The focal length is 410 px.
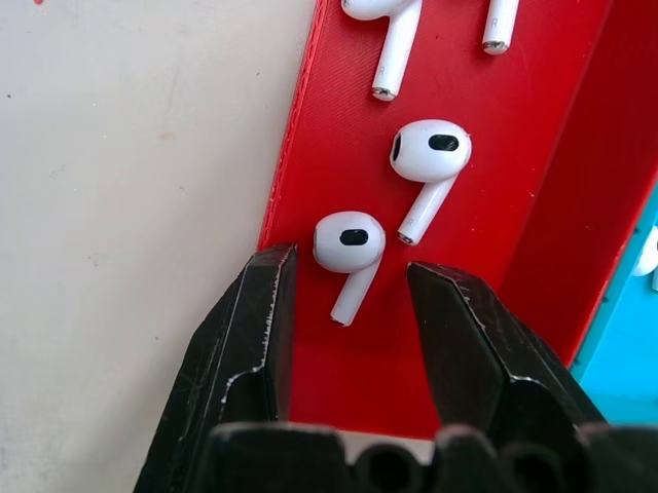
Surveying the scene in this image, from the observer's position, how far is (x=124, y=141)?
0.311ft

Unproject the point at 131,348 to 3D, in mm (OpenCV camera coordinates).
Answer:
(-52, 28, 108)

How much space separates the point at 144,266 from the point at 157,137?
0.03 m

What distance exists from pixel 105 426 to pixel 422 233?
0.336ft

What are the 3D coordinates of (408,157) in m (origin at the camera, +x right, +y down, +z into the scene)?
(0.019, -0.020, 0.092)

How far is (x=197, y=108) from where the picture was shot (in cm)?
9.5

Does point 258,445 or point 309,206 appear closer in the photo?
point 258,445

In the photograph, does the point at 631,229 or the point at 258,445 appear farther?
the point at 631,229

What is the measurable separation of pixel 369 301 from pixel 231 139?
0.177ft

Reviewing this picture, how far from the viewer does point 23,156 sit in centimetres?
9.3

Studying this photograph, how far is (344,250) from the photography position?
9.3 centimetres

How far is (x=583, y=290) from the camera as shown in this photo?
88mm

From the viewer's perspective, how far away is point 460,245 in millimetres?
108

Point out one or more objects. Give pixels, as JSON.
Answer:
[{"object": "tray", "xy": [391, 349]}]

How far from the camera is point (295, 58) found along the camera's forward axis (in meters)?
0.09

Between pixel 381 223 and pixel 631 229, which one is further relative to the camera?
pixel 381 223

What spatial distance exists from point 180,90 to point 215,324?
5.6cm

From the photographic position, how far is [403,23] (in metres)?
0.09
